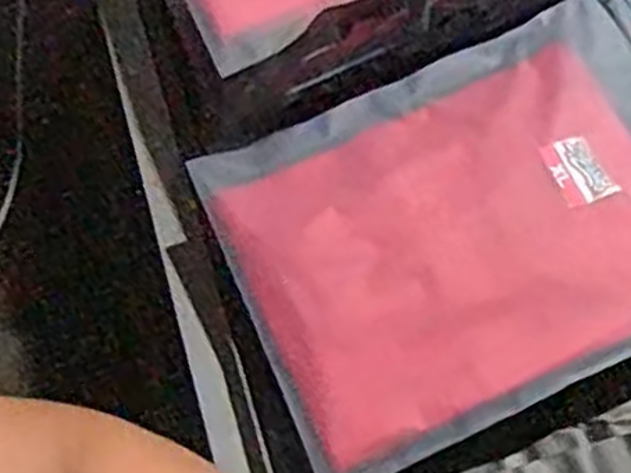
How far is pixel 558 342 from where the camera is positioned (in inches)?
22.69

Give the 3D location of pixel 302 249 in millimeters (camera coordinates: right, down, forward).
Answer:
(-9, 9, 603)

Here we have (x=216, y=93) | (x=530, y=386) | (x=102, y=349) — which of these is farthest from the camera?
(x=102, y=349)

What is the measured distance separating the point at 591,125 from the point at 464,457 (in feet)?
0.80

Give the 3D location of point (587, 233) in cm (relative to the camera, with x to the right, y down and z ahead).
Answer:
(18.0, -0.2, 60.1)

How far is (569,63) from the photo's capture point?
65.5 centimetres

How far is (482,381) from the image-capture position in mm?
569

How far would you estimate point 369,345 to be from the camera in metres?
0.58

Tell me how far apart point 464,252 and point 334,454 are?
6.19 inches

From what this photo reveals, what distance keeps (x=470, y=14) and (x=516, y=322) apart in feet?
0.77

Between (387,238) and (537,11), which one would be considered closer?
(387,238)

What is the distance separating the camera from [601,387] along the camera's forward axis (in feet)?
2.04

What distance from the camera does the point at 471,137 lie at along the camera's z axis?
2.078 feet

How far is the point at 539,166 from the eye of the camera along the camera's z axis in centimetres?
62.0

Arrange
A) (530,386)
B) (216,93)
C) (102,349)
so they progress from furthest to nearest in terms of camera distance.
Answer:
(102,349) > (216,93) > (530,386)

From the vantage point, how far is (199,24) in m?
0.60

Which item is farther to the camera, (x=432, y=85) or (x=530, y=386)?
(x=432, y=85)

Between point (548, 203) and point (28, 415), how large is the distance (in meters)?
0.36

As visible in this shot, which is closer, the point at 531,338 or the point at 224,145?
the point at 531,338

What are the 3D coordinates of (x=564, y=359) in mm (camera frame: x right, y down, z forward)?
(159, 78, 574)

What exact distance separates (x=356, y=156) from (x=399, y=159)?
0.100 ft

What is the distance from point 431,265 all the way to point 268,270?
0.11 metres

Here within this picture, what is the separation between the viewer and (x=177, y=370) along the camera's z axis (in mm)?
741
